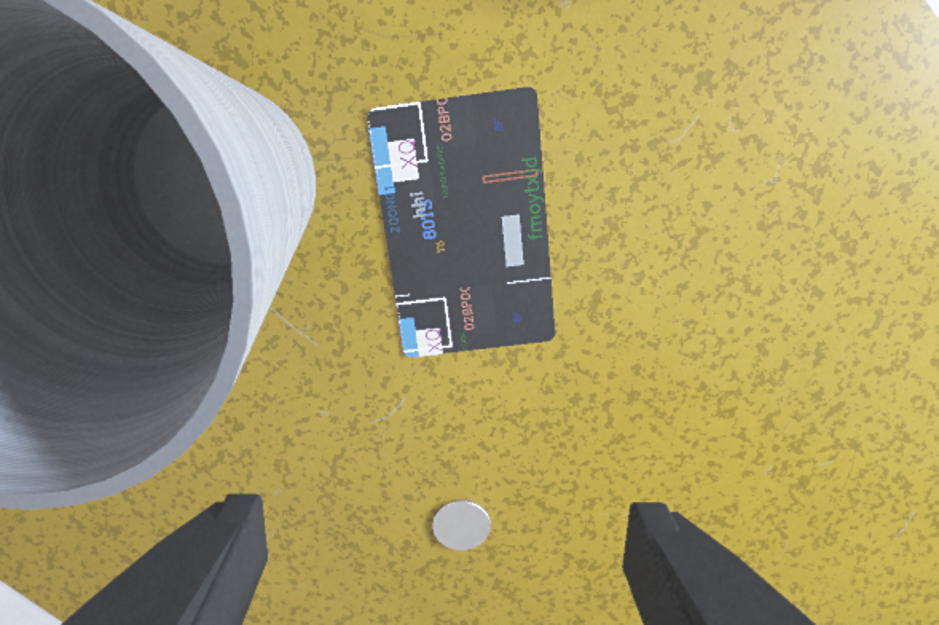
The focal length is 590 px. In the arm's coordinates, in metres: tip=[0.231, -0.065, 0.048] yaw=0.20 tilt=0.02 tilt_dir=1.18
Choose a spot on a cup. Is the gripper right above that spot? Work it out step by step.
Cup: at (82, 236)
Where the gripper would land: (442, 331)
Gap right in the picture ≈ -0.102 m
Gap up in the picture ≈ 0.040 m
Picture right, in the arm's axes = (cos(yaw), sin(yaw)) = (cos(0.20), sin(0.20)) = (0.980, 0.199)
Picture up, in the arm's axes = (-sin(yaw), cos(yaw)) = (-0.199, 0.980)
Move = gap right × picture right + gap up × picture up = -0.102 × (0.980, 0.199) + 0.040 × (-0.199, 0.980) = (-0.108, 0.019) m
New position = tip + move = (0.231, -0.065) + (-0.108, 0.019) = (0.123, -0.046) m
Length of the move = √((-0.108)² + 0.019²) = 0.110 m
Lined up (within 0.02 m)? 0.110 ≥ 0.02, so no
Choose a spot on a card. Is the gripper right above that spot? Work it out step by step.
Card: at (466, 220)
Where the gripper would land: (442, 331)
Gap right in the picture ≈ 0.007 m
Gap up in the picture ≈ 0.039 m
Picture right, in the arm's axes = (cos(yaw), sin(yaw)) = (cos(0.20), sin(0.20)) = (0.980, 0.199)
Picture up, in the arm's axes = (-sin(yaw), cos(yaw)) = (-0.199, 0.980)
Move = gap right × picture right + gap up × picture up = 0.007 × (0.980, 0.199) + 0.039 × (-0.199, 0.980) = (-0.001, 0.040) m
New position = tip + move = (0.231, -0.065) + (-0.001, 0.040) = (0.230, -0.025) m
Length of the move = √((-0.001)² + 0.040²) = 0.040 m
Lined up (within 0.02 m)? 0.040 ≥ 0.02, so no
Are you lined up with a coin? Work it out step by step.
Coin: at (461, 523)
Where the gripper would land: (442, 331)
Gap right in the picture ≈ 0.008 m
Gap up in the picture ≈ -0.079 m
Picture right, in the arm's axes = (cos(yaw), sin(yaw)) = (cos(0.20), sin(0.20)) = (0.980, 0.199)
Picture up, in the arm's axes = (-sin(yaw), cos(yaw)) = (-0.199, 0.980)
Move = gap right × picture right + gap up × picture up = 0.008 × (0.980, 0.199) + (-0.079) × (-0.199, 0.980) = (0.024, -0.076) m
New position = tip + move = (0.231, -0.065) + (0.024, -0.076) = (0.255, -0.141) m
Length of the move = √(0.024² + (-0.076)²) = 0.080 m
Lined up (within 0.02 m)? 0.080 ≥ 0.02, so no
